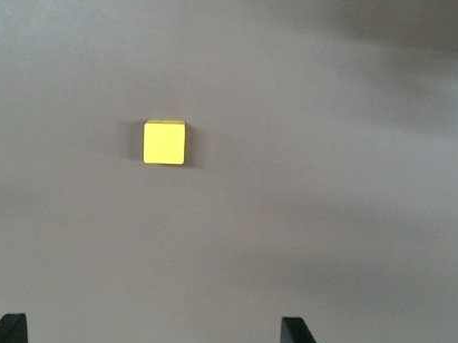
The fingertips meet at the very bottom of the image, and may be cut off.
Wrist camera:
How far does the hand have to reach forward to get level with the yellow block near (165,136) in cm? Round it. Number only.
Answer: 37
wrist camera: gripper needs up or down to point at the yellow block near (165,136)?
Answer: up
